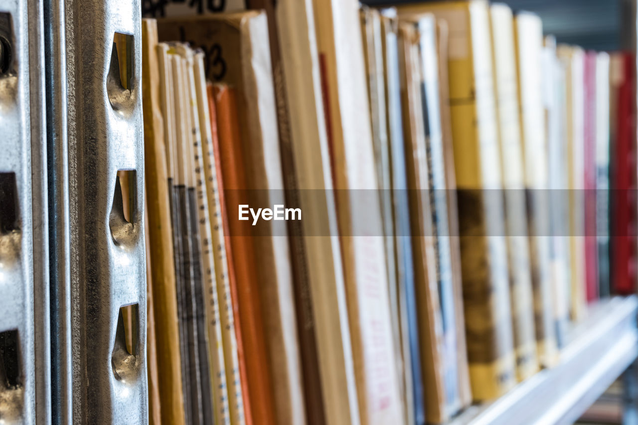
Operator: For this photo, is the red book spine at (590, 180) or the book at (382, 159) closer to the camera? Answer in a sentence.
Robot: The nearer to the camera, of the red book spine at (590, 180) and the book at (382, 159), is the book.
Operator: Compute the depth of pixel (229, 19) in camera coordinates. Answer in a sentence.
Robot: By my estimate, pixel (229, 19) is 48.7 cm from the camera.
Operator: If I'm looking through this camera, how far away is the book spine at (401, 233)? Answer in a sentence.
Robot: The book spine at (401, 233) lies at roughly 57.6 cm from the camera.
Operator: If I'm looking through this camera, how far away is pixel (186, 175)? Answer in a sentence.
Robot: From where the picture was taken, pixel (186, 175) is about 45.3 cm away.
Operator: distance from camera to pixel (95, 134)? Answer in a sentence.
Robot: Along the camera's viewing axis, pixel (95, 134) is 37.3 cm out.
